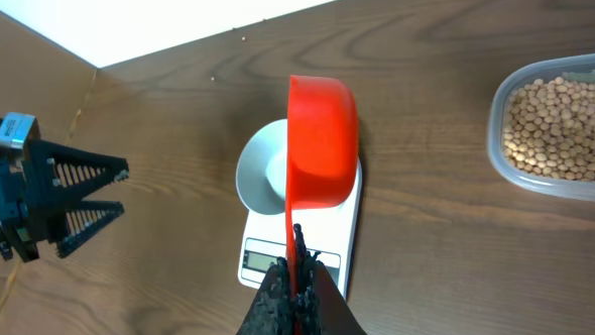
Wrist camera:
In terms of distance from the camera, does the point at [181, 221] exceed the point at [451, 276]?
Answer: Yep
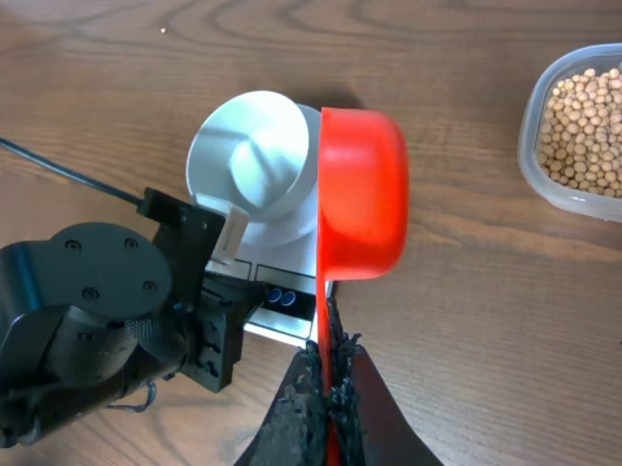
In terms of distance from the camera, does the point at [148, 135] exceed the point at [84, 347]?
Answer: Yep
